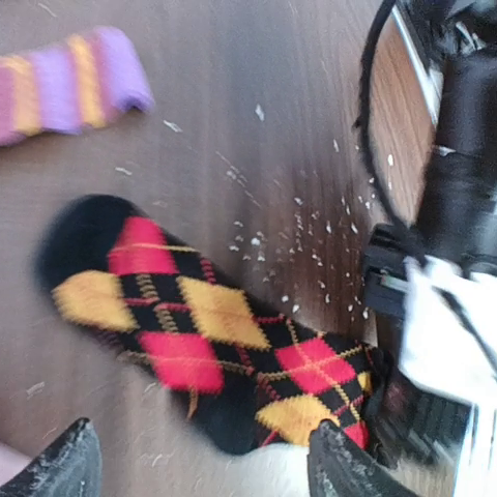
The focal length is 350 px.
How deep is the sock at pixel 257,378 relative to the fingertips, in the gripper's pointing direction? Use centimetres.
8.7 centimetres

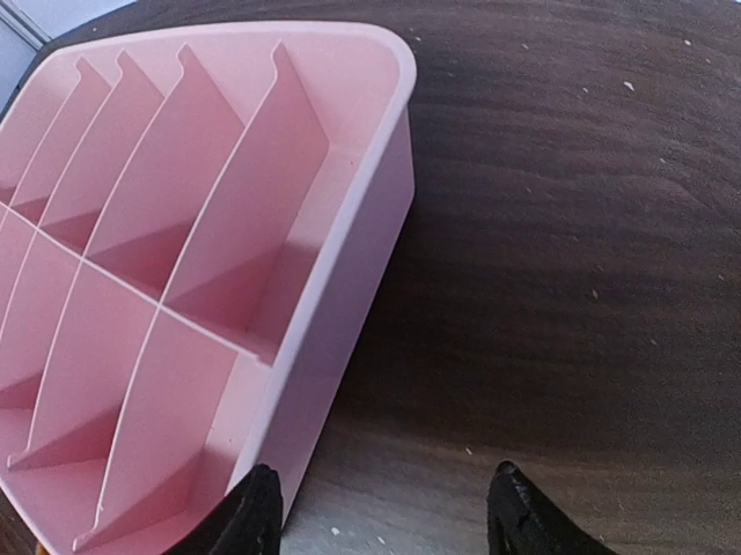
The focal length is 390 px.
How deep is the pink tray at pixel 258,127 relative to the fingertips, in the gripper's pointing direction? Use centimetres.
8.2 centimetres

